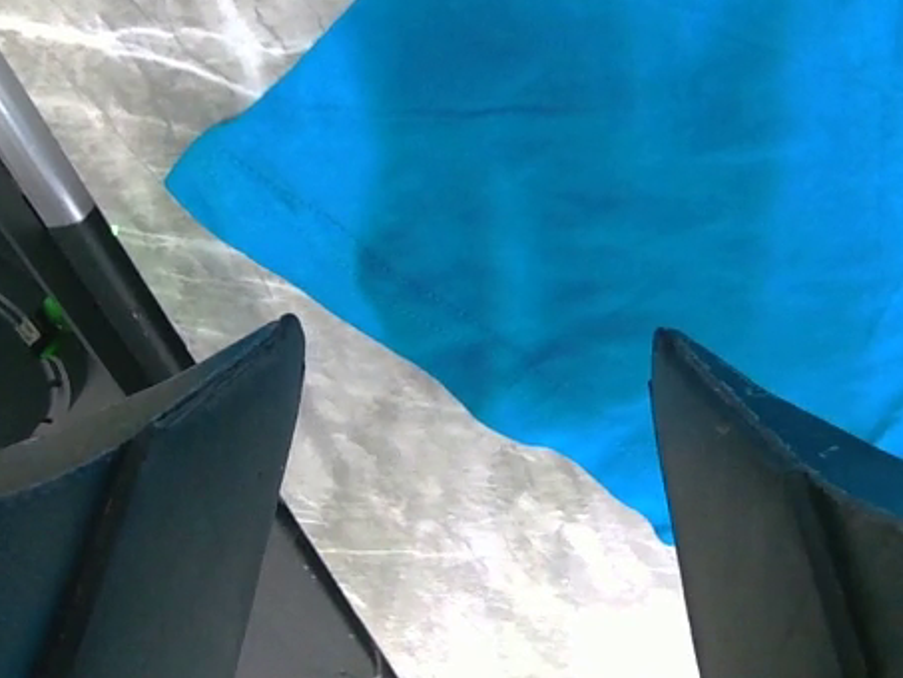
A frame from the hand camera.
Question: What is the fingertip distance to the cloth at (x=754, y=62), in centimetres? Roughly is fine. Reply in plain English.
Answer: About 7 cm from the cloth at (x=754, y=62).

